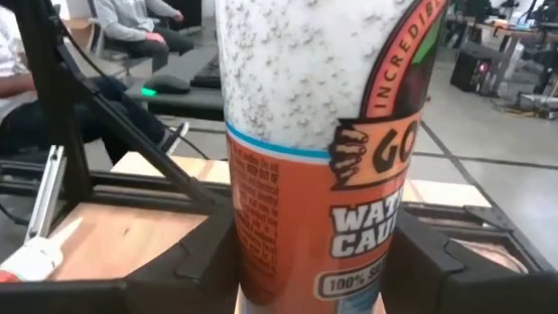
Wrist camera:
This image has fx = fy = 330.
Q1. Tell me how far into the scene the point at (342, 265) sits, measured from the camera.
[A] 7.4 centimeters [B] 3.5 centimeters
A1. [A]

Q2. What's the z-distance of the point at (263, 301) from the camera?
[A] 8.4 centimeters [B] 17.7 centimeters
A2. [A]

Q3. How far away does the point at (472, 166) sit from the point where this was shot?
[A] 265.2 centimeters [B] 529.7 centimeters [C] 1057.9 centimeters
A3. [A]

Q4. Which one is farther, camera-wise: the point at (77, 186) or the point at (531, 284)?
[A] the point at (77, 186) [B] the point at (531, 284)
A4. [A]

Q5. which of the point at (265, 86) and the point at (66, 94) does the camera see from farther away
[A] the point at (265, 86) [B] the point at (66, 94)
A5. [B]

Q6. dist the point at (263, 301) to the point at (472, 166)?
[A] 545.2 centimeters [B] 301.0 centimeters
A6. [B]

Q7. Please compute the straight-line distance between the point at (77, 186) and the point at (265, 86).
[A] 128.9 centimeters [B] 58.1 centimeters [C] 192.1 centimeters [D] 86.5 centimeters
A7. [B]

